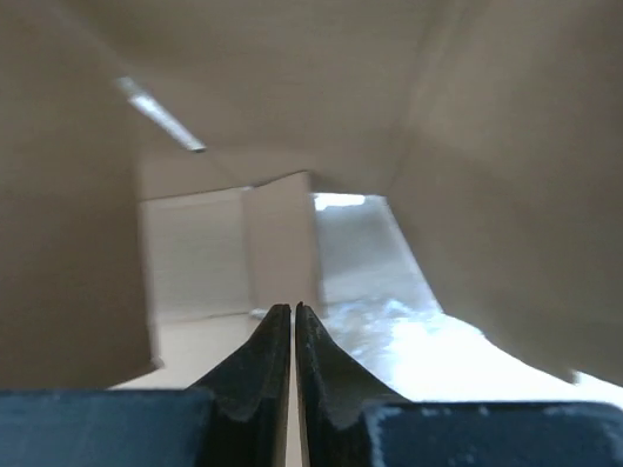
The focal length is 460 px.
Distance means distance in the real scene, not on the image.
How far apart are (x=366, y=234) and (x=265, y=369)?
0.131 meters

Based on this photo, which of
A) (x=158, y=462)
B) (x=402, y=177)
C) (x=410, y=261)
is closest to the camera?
(x=158, y=462)

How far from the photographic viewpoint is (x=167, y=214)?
0.219 m

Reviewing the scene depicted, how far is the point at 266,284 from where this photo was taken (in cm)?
21.5

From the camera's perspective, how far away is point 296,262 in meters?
0.213

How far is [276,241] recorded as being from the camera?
21.4cm

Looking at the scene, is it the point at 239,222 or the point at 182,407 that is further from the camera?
the point at 239,222

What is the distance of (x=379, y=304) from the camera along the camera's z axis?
0.214 m

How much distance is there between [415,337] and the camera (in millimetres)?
213

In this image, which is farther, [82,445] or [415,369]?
[415,369]

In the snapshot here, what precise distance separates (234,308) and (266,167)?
6.9 cm

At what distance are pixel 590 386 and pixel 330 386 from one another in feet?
0.601

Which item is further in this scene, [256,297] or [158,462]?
[256,297]

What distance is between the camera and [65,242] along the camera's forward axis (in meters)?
0.139

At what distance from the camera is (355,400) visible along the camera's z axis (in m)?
0.033

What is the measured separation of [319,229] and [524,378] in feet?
0.382

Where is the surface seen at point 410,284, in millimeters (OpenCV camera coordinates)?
(45, 23, 213)

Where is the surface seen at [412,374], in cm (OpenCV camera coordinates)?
(4.7, 6.6, 21.3)

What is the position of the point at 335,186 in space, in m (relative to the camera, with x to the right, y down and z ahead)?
(0.011, -0.021, 0.211)

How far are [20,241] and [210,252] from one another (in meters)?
0.099

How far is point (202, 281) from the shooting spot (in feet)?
0.715

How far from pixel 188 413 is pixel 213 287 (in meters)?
0.190

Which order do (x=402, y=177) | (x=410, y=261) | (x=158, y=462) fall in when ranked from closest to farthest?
(x=158, y=462), (x=402, y=177), (x=410, y=261)
